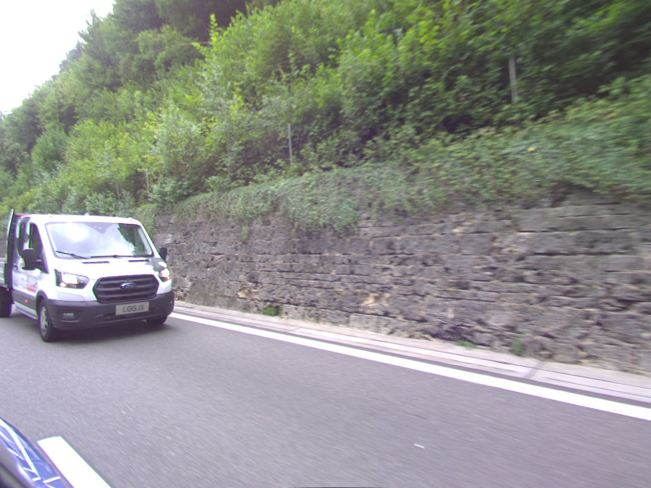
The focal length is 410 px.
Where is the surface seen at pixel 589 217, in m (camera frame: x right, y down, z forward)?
(3.29, -0.32, 4.94)

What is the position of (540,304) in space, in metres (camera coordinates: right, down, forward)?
(2.72, 0.74, 5.03)

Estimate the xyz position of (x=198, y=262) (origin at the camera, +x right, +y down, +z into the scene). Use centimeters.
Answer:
(-337, 48, 1092)

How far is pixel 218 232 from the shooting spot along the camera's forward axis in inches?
419

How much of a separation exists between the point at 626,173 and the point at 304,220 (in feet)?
17.5

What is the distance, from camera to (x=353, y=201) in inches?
300

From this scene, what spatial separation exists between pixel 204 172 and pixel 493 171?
383 inches

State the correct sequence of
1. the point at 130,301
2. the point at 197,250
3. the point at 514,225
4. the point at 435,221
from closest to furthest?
the point at 514,225
the point at 435,221
the point at 130,301
the point at 197,250

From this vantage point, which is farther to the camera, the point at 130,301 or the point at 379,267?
the point at 130,301

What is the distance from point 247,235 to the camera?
9714mm

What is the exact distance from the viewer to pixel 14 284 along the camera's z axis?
8080 mm

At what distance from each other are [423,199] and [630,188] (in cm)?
278

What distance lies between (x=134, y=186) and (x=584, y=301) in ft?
51.4

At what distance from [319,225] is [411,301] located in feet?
8.57

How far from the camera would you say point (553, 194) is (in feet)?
17.3

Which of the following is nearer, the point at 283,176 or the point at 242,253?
the point at 242,253

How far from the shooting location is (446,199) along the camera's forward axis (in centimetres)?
630

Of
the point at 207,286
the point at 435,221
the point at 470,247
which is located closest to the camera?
the point at 470,247

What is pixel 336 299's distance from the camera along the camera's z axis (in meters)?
7.36

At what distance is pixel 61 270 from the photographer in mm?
7833

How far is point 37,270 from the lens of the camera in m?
7.72

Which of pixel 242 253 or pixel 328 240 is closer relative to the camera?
pixel 328 240

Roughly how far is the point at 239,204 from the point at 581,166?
7.48 metres
